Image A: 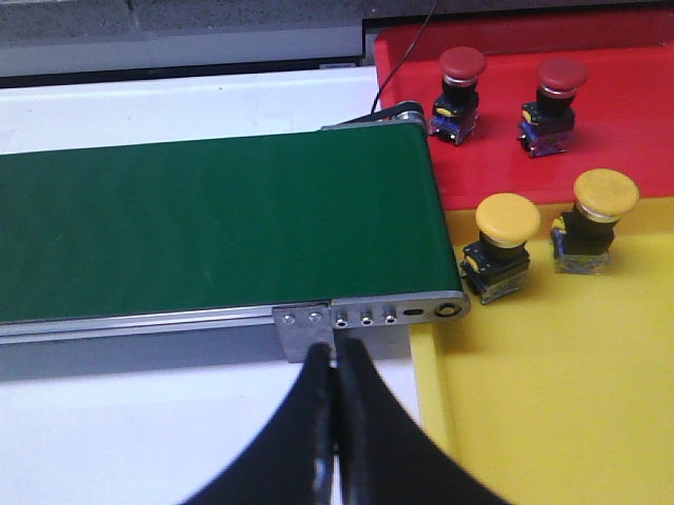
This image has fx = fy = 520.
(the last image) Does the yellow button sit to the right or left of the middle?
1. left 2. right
2
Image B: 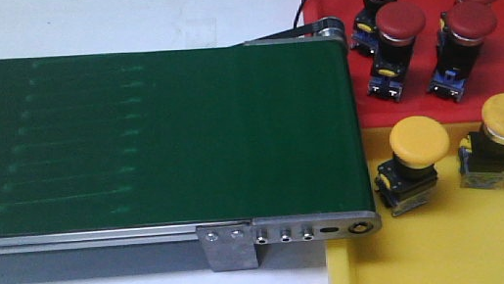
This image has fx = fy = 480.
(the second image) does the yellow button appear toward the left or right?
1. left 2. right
2
